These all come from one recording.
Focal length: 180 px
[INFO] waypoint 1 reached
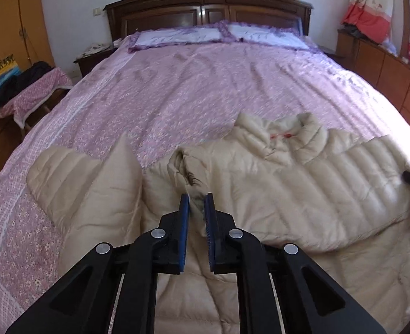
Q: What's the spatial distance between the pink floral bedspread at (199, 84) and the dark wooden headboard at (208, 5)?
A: 1370 mm
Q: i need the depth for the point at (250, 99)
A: 427 mm
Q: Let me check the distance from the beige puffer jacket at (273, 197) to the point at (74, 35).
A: 2257 mm
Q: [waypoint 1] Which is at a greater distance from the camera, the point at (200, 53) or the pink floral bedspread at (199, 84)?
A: The point at (200, 53)
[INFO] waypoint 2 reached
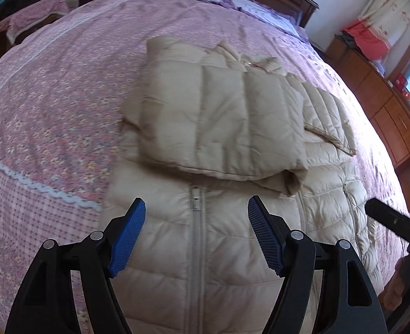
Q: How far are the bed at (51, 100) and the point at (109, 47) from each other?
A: 189 mm
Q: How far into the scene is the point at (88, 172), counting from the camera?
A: 156 mm
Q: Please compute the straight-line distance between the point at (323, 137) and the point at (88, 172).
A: 363 mm
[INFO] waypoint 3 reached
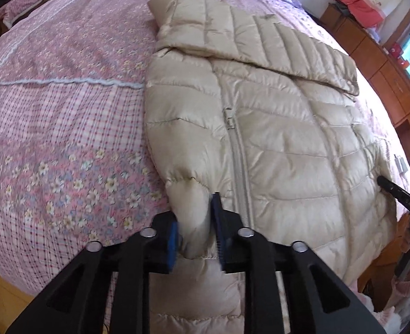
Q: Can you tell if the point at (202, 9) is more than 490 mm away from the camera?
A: No
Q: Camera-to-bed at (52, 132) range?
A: 121 mm
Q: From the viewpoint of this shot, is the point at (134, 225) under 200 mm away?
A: Yes
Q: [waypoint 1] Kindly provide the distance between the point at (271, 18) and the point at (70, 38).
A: 2123 mm
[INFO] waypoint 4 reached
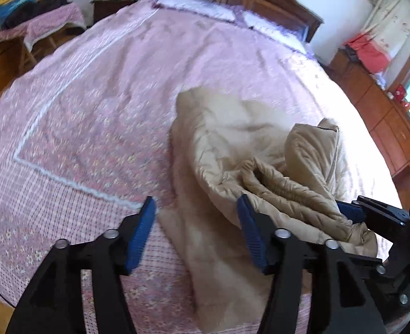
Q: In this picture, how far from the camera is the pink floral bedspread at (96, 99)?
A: 293 mm
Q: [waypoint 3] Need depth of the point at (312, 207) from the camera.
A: 139 mm
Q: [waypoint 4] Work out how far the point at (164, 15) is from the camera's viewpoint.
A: 787 mm
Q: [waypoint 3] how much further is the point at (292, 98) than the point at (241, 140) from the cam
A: 51 mm
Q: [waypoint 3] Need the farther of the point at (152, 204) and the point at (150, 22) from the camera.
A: The point at (150, 22)
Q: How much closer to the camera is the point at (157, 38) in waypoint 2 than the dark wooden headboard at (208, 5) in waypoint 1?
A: 921 mm
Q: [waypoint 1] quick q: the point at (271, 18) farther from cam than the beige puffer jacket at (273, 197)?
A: Yes
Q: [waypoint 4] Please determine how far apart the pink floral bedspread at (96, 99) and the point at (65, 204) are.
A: 217 mm
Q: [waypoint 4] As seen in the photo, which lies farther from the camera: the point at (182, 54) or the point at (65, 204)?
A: The point at (182, 54)
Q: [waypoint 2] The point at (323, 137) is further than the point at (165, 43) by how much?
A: 67 mm
